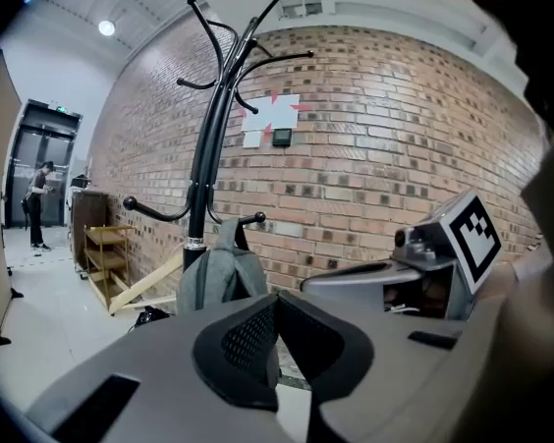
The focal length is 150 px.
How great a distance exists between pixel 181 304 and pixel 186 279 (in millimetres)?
36

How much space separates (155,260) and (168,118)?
110.9 centimetres

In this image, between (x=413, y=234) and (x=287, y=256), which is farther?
(x=287, y=256)

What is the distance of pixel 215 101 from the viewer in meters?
0.260

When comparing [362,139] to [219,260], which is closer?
[219,260]

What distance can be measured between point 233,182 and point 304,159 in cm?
36.1

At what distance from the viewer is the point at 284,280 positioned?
652mm

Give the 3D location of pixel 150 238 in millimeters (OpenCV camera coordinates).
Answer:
(-951, 126, 913)

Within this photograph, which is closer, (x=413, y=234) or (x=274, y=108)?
(x=413, y=234)

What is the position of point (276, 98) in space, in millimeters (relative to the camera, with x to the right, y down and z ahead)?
(-1, -643, 645)

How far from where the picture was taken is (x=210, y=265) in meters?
0.207

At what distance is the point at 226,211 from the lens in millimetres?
732

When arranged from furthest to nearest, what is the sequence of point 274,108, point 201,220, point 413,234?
point 274,108 → point 201,220 → point 413,234

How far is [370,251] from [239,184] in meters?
0.676

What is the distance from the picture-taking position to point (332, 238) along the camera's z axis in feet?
1.959

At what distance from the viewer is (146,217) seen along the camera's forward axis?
0.924 meters

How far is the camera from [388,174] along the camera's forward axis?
0.532 meters

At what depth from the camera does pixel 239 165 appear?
70.7 centimetres

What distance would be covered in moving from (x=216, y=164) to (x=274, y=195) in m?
0.394

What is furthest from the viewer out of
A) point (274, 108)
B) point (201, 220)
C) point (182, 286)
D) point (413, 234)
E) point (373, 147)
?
point (274, 108)

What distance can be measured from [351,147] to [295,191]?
0.315m

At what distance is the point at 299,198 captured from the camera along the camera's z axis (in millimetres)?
631

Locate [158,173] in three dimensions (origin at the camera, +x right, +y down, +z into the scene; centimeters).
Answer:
(-86.1, -35.3, 88.2)
